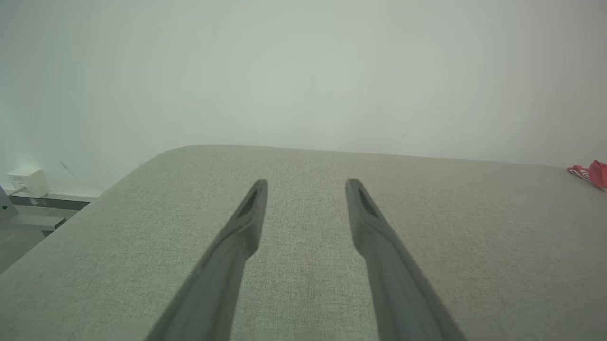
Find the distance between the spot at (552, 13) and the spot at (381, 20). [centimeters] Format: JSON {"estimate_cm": 41.7}
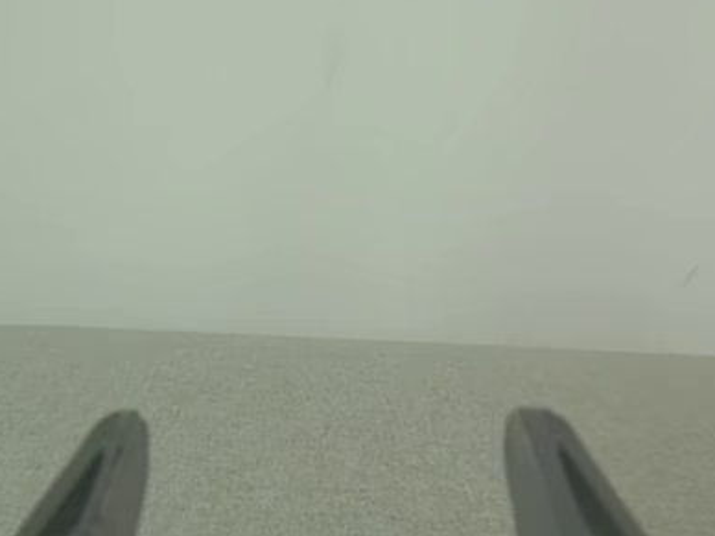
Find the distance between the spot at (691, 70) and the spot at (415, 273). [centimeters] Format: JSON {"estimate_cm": 22.8}
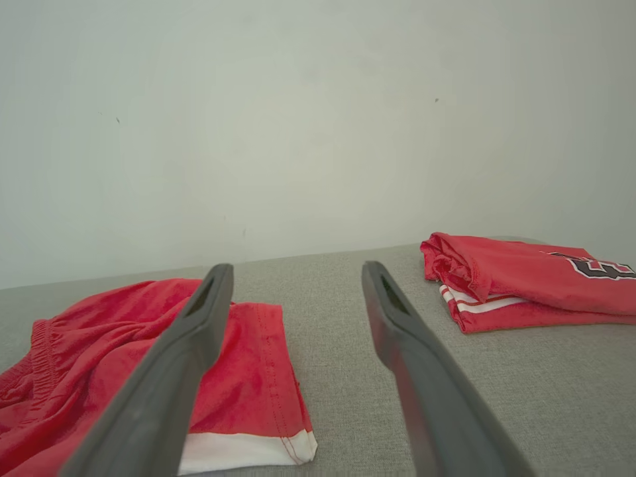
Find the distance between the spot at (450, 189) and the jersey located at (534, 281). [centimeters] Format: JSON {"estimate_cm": 34.8}
